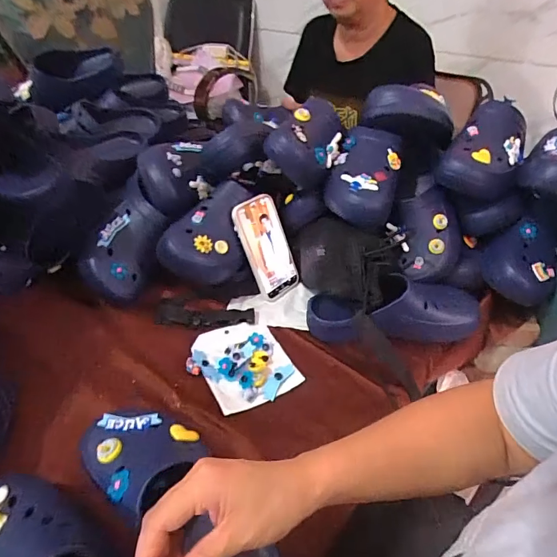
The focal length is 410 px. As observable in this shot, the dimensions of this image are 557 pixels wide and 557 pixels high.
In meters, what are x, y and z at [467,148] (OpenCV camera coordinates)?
(0.292, -0.200, 0.625)

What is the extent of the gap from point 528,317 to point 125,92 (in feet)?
3.12

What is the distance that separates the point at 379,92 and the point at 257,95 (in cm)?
162.4

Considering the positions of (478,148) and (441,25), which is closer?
(478,148)

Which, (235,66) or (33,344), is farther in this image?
(235,66)

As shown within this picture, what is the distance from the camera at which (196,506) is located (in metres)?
0.28

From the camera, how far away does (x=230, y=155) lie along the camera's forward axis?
0.66m

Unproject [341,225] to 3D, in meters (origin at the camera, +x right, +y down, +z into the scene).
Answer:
(0.100, -0.084, 0.644)

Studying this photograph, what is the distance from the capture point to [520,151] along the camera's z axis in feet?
2.11

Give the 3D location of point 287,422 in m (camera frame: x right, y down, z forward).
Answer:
(0.012, 0.178, 0.505)

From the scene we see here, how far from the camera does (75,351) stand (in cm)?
58.1

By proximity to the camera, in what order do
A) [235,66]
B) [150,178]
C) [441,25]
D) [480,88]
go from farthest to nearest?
[235,66]
[441,25]
[480,88]
[150,178]

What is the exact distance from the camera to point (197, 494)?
28.4 cm

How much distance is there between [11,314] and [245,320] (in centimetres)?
32.6

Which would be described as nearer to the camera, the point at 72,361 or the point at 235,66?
the point at 72,361

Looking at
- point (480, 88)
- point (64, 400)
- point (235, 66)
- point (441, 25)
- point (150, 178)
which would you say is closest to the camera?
point (64, 400)

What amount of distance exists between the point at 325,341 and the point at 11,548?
1.376ft

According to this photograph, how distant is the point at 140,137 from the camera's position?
81.1 cm

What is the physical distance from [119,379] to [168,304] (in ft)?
0.51

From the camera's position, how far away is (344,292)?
2.012ft

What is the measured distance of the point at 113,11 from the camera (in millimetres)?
1225

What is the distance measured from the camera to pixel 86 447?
44.1 cm

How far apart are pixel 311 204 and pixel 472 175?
251 mm
